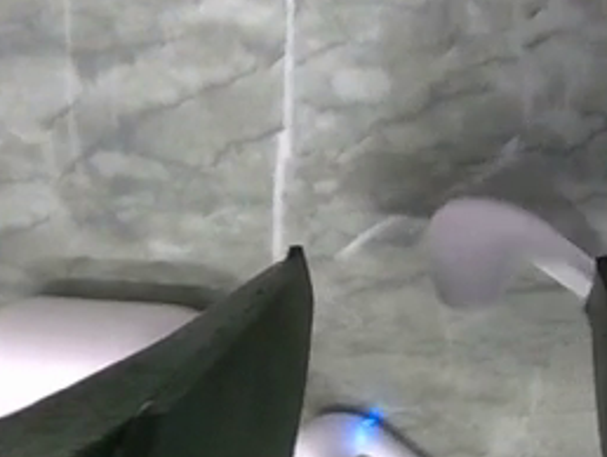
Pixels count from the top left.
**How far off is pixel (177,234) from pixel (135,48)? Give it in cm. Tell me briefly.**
In the real scene, pixel (135,48) and pixel (177,234) are separated by 4.1cm, point to point.

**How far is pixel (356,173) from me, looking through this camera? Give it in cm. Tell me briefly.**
The camera sees pixel (356,173) at a depth of 15.9cm.

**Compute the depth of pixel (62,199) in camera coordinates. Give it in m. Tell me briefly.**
The camera sees pixel (62,199) at a depth of 0.195m.

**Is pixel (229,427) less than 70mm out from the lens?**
No

